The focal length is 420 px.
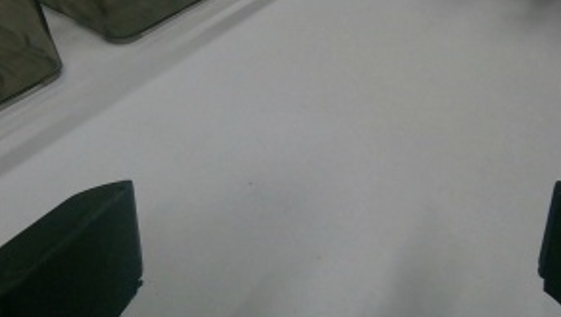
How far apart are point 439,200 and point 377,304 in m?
0.05

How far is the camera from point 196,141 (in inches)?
6.86

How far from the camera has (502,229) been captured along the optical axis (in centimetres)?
15.4

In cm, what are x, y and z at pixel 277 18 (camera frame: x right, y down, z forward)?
(-0.1, -8.1, 24.2)

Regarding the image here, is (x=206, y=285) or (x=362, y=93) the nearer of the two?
(x=206, y=285)

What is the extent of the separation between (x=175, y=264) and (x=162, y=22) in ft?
0.48

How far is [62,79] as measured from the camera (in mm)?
194

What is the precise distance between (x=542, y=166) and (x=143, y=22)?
0.666 feet

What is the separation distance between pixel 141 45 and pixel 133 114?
0.168 feet

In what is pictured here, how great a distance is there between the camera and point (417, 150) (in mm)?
179

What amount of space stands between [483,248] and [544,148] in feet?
0.23

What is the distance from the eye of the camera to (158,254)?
13.9 cm

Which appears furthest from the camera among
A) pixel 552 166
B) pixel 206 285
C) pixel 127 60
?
pixel 127 60

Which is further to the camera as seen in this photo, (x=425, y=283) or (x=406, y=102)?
(x=406, y=102)

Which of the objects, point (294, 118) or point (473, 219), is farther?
point (294, 118)

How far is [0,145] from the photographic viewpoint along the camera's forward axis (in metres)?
0.17

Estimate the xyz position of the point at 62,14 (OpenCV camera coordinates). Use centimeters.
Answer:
(-11.5, -7.6, 22.6)

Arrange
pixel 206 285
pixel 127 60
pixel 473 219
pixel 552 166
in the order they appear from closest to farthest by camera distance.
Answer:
pixel 206 285 → pixel 473 219 → pixel 552 166 → pixel 127 60

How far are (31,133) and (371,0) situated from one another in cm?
20.5

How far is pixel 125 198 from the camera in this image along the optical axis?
0.08m

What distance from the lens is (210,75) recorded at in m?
0.20

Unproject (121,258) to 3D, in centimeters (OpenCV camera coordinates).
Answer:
(-2.9, 1.8, 7.8)

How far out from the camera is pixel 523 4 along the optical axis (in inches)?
10.95
